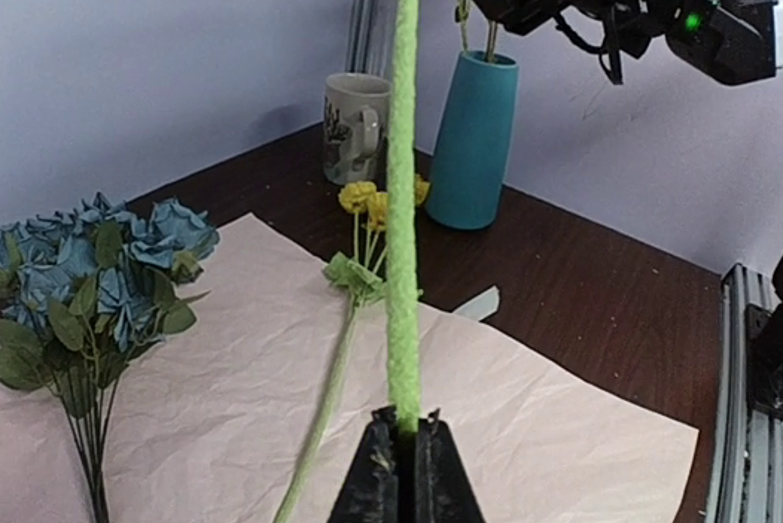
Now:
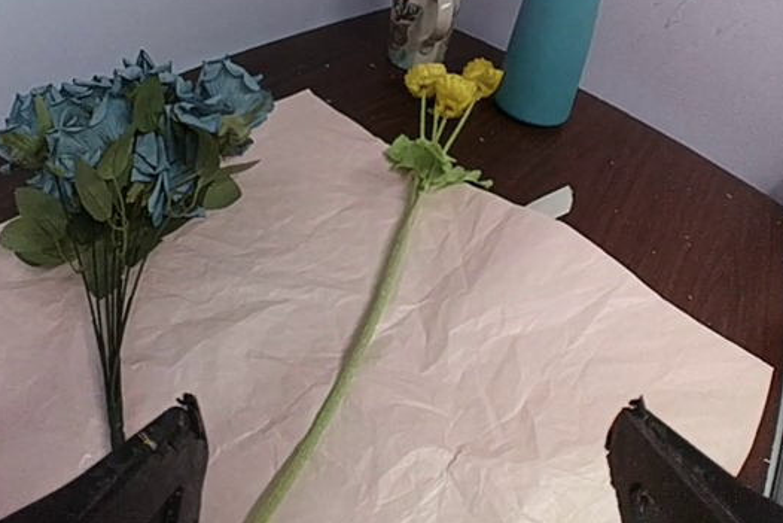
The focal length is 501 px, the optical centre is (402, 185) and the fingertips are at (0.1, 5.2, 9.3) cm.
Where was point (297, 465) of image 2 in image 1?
out of view
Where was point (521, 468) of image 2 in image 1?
out of view
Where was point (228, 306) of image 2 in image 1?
[192, 421]
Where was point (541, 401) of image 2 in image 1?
[475, 485]
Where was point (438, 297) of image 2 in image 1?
[377, 402]
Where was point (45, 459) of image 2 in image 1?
out of view
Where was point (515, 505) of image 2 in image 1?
out of view
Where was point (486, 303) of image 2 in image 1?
[420, 404]
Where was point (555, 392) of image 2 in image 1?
[488, 476]
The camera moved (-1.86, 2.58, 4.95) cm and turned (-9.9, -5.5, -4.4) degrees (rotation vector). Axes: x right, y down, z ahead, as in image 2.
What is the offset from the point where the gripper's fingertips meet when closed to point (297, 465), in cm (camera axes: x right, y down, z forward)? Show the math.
Same point in image 1: out of view, so can't triangulate
Depth by eye: about 23.9 cm
Right of the camera: about -5.7 cm
Down from the camera: about 15.2 cm
From the fingertips = (right, down, depth) - fingertips = (-5.7, 15.2, 23.9) - (0.1, 5.2, 9.3) = (-5.8, 10.0, 14.6) cm
If I closed now, would that point be between the fingertips? no
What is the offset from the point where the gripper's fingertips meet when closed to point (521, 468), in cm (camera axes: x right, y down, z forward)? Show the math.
Same point in image 1: out of view, so can't triangulate
Depth by eye: about 25.0 cm
Right of the camera: about 6.8 cm
Down from the camera: about 16.2 cm
From the fingertips = (right, down, depth) - fingertips = (6.8, 16.2, 25.0) - (0.1, 5.2, 9.3) = (6.7, 11.0, 15.7) cm
If I closed now, would that point be between the fingertips? no
